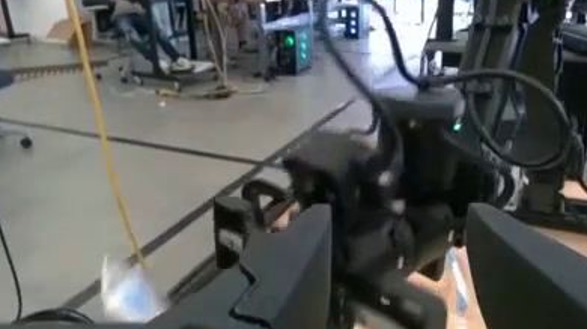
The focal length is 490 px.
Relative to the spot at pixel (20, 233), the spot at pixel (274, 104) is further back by 1.67 m.
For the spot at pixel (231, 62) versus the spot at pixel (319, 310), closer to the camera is the spot at pixel (319, 310).
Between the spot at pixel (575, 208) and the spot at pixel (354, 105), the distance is 3.26 m.
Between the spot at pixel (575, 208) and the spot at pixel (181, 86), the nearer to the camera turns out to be the spot at pixel (575, 208).
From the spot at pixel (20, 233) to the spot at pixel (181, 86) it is 2.38 m.
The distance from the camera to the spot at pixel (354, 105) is 3.88 m.
